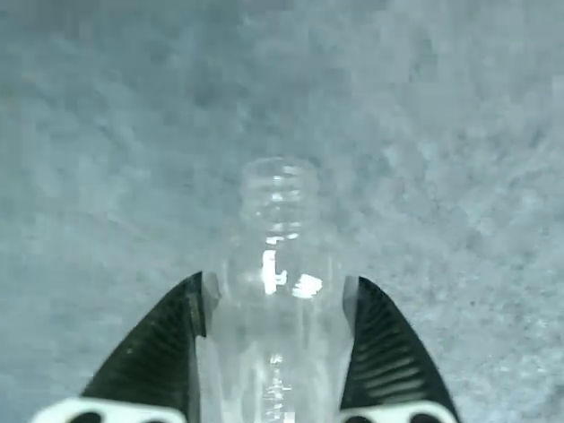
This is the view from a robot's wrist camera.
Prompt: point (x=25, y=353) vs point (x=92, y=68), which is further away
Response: Point (x=25, y=353).

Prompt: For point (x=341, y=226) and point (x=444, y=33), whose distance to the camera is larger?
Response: Point (x=341, y=226).

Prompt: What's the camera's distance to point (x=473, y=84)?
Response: 5.1 inches.

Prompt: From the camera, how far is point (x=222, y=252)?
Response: 5.9 inches.

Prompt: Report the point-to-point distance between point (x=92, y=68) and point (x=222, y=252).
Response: 2.9 inches.

